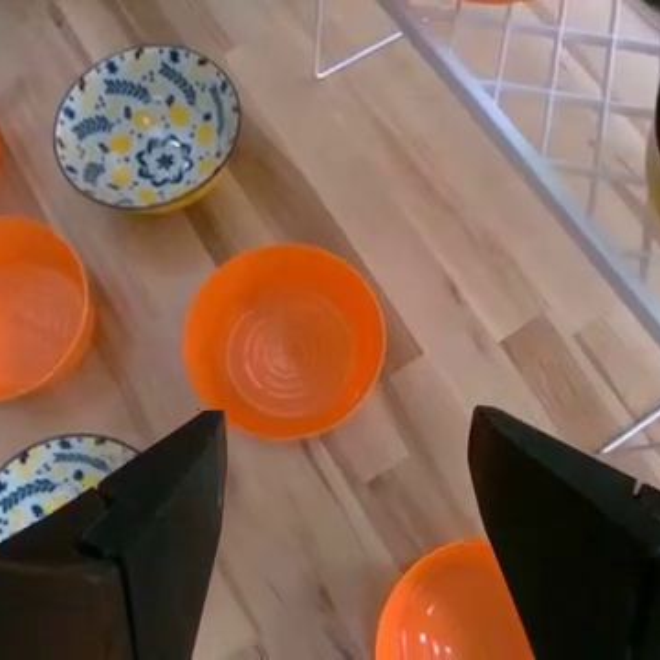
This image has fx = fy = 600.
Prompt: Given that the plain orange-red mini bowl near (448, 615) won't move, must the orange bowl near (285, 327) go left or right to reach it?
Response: right

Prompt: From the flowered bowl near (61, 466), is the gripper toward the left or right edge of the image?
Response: right

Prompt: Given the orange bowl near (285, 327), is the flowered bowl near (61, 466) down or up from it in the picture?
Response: down

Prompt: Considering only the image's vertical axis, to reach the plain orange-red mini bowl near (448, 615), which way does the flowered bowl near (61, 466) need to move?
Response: down

